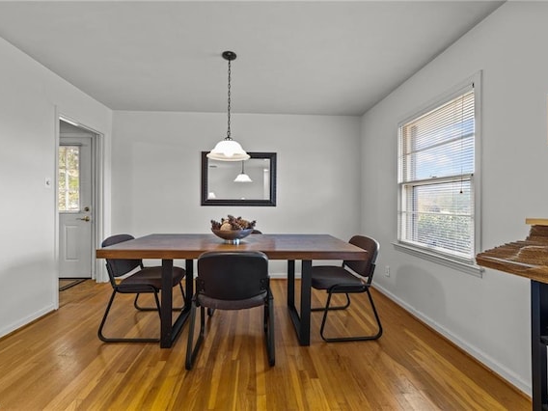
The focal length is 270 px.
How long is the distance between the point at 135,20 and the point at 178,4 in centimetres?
41

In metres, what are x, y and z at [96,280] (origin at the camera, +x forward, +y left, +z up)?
(3.84, 2.57, -1.08)

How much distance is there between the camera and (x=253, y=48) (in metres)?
2.37

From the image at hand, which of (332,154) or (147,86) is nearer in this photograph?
(147,86)

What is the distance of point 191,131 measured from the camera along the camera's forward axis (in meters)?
4.10

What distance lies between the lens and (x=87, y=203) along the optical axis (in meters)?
3.91

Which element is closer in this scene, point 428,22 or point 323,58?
point 428,22

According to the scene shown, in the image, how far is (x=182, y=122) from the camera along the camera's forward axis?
13.4ft

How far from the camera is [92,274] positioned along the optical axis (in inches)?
156

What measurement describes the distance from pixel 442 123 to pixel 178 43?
8.00 ft

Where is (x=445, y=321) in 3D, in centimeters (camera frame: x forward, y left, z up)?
(238, -147, -100)

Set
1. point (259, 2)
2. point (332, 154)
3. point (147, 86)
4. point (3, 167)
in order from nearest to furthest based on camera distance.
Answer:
point (259, 2) < point (3, 167) < point (147, 86) < point (332, 154)

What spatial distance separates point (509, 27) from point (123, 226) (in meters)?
4.66

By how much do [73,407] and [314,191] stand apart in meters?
3.57

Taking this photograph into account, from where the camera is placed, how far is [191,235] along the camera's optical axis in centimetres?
283

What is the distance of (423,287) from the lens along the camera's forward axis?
8.85ft

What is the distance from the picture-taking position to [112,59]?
8.36ft

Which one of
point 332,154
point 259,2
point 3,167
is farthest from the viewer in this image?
point 332,154

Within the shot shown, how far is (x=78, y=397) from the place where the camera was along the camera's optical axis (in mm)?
1570

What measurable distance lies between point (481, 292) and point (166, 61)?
3310 mm

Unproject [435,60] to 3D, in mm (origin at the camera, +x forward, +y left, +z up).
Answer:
(2527, -1474, 1328)

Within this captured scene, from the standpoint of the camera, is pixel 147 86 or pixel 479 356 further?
pixel 147 86

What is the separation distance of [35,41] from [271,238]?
2697mm
